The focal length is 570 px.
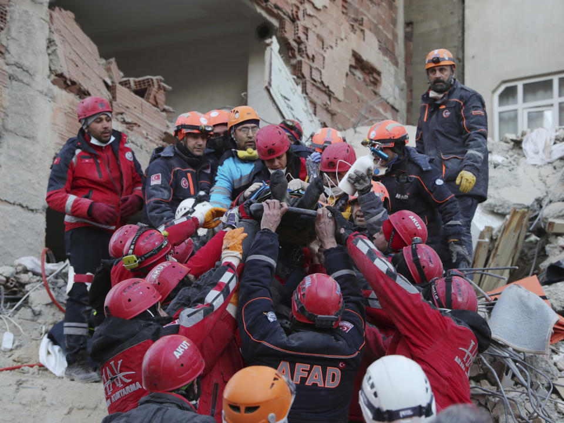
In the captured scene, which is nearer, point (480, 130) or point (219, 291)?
point (219, 291)

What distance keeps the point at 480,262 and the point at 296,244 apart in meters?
3.58

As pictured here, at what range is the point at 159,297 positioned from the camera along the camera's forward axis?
11.0 ft

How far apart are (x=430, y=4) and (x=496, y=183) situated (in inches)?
361

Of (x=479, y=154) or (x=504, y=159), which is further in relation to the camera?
(x=504, y=159)

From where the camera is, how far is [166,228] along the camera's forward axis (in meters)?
4.23

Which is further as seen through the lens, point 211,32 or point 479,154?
point 211,32

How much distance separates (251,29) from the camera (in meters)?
9.21

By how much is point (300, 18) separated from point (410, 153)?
16.9ft

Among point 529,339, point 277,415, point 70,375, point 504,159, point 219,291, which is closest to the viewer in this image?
point 277,415

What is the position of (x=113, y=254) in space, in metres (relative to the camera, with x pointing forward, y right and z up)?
(4.00, -1.18, -0.30)

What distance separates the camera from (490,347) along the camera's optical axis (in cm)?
414

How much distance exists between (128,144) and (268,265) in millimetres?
4823

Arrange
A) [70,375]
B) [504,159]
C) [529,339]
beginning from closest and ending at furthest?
1. [529,339]
2. [70,375]
3. [504,159]

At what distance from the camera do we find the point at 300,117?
9.23 metres

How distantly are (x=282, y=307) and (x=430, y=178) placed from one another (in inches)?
77.8

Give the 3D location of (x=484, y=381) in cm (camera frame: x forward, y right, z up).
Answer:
(418, 148, -124)

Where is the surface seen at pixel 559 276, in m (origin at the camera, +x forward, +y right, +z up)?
(5.55, 2.69, -0.63)

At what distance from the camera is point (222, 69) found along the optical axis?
9852mm

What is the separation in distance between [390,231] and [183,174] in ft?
7.50

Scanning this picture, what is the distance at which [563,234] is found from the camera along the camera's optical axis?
7.39 metres

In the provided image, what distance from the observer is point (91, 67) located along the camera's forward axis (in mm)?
7461

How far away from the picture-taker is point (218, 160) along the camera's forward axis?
591 centimetres
